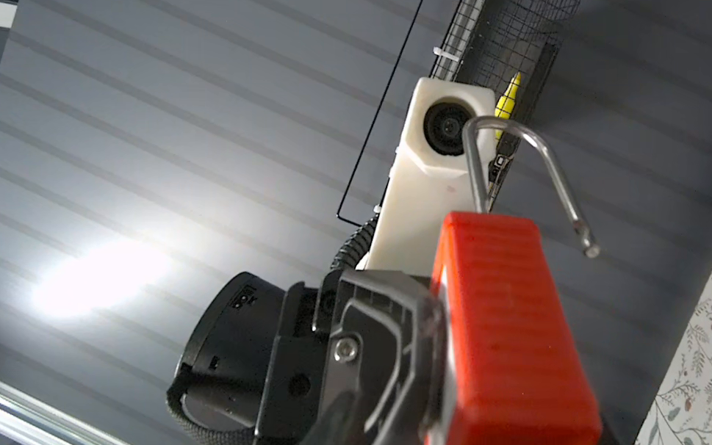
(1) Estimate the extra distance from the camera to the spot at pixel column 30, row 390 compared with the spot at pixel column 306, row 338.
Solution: 26 in
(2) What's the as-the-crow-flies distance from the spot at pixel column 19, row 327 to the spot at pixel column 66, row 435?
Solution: 6 in
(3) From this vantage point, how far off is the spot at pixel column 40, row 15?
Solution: 28 in
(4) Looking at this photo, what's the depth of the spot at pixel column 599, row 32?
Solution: 21 in
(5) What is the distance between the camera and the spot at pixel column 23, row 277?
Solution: 32 in
